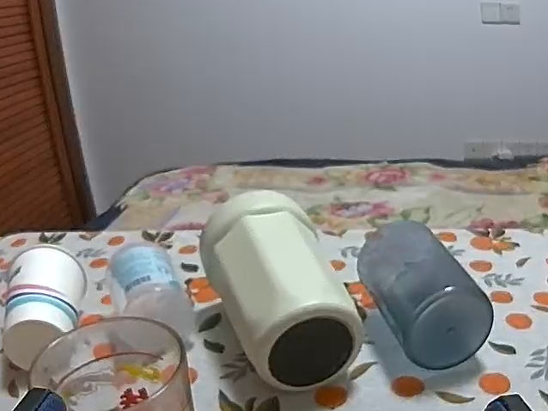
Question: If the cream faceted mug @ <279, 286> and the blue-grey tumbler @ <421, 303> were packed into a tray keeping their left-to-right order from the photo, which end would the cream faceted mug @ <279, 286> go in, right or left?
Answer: left

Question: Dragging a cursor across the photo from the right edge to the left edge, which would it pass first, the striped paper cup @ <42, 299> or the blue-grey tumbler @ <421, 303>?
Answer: the blue-grey tumbler

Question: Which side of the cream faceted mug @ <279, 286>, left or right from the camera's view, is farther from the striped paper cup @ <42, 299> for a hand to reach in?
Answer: right

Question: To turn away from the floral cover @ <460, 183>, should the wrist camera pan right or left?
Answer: left

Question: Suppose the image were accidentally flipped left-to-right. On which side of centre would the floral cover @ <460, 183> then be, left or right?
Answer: left

